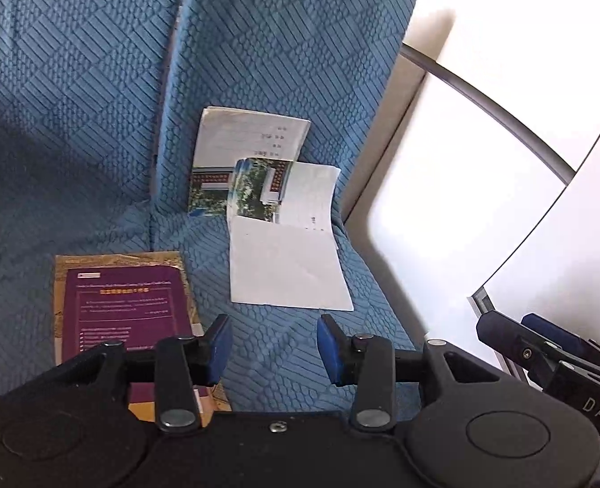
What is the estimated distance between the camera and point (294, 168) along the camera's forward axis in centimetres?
57.0

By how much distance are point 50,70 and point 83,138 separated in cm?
12.5

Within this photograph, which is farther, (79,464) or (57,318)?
(57,318)

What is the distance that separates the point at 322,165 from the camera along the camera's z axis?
58.8cm

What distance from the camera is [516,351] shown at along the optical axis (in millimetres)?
142

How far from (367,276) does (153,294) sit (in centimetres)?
36.1

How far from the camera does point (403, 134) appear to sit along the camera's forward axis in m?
0.63

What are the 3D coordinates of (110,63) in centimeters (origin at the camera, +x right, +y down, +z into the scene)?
(-25.8, -25.2, 36.1)

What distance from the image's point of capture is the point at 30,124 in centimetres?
36.6

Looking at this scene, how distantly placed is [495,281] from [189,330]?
43.5cm

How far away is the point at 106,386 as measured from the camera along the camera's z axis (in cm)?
6.7

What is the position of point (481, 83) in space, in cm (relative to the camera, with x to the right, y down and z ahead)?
(31.2, -26.8, 45.9)

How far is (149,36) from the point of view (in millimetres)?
354

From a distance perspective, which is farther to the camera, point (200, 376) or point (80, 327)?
point (80, 327)

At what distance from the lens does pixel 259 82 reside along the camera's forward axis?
0.45 meters

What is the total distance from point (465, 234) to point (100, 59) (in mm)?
616

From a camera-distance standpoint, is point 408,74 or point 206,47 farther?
point 408,74
